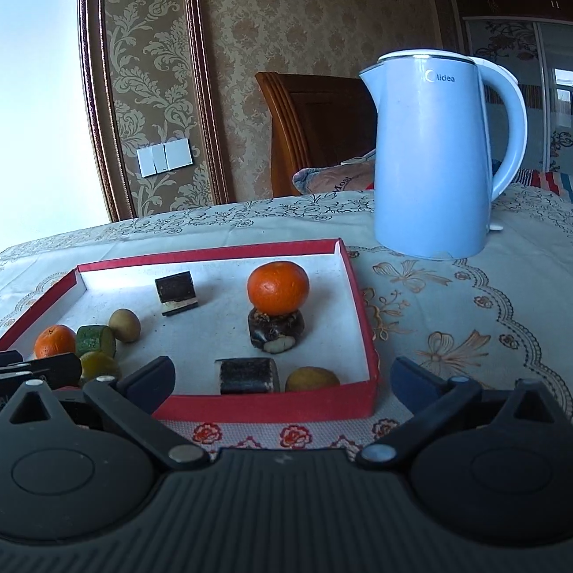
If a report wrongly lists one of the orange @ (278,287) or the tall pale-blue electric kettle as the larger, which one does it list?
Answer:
the orange
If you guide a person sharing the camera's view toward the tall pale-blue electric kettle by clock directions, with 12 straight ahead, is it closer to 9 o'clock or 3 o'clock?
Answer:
3 o'clock
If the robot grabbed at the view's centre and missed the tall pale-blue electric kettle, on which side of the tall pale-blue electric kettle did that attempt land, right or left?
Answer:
left
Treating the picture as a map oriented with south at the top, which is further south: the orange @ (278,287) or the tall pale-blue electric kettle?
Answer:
the tall pale-blue electric kettle
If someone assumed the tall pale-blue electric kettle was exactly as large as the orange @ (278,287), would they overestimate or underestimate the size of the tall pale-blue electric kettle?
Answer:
underestimate
